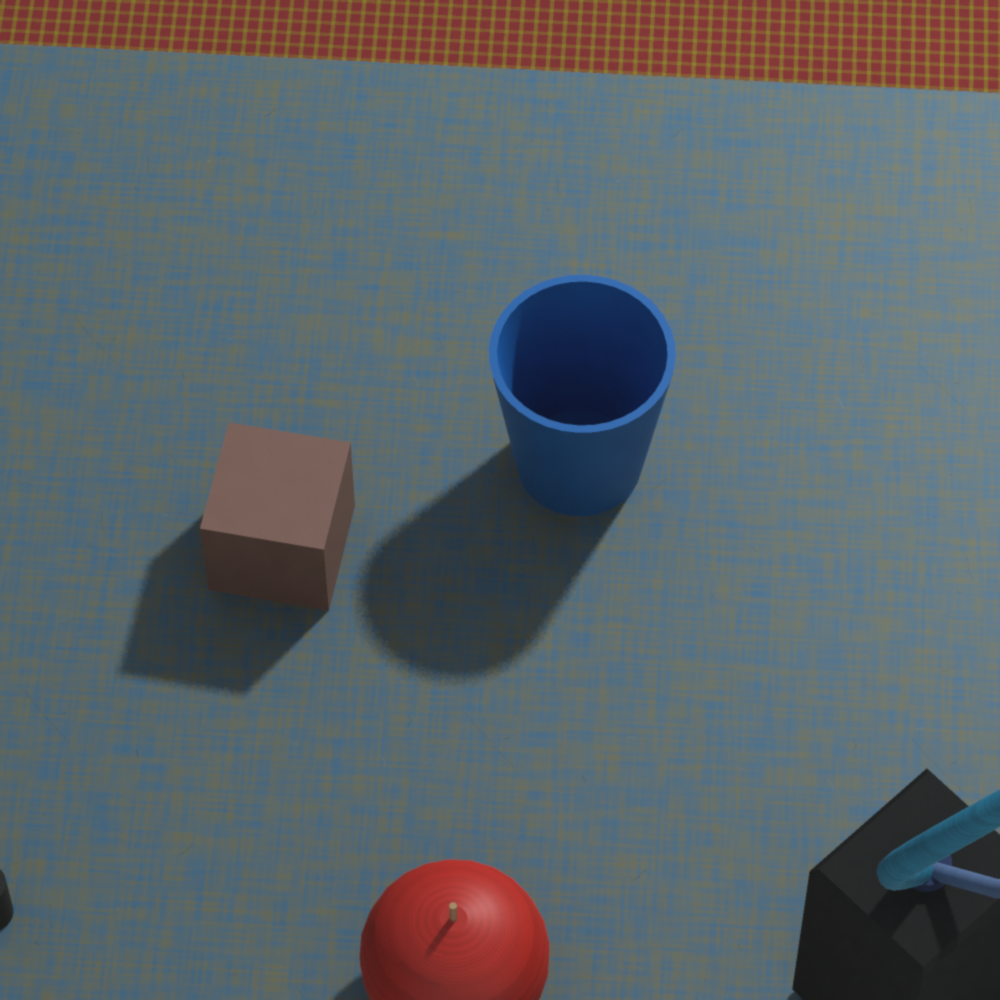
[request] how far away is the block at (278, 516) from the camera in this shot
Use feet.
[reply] Roughly 4.8 ft
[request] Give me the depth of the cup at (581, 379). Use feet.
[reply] Roughly 4.9 ft
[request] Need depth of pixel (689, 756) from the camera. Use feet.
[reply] Roughly 4.8 ft
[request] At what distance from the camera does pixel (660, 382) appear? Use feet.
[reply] Roughly 4.7 ft
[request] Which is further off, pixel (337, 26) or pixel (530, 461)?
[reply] Pixel (337, 26)
